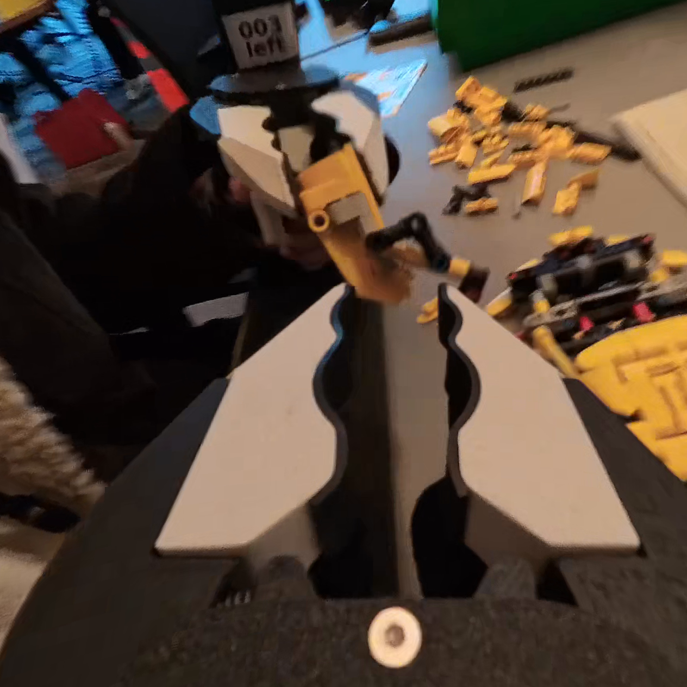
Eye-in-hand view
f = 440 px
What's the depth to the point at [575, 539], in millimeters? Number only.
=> 60
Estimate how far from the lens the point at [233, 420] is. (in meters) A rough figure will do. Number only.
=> 0.09
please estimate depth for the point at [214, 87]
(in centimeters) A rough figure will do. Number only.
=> 25
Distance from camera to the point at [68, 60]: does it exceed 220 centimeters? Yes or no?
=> Yes.
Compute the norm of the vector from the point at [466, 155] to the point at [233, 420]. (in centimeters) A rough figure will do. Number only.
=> 37
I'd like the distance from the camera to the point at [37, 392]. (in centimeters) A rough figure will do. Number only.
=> 28
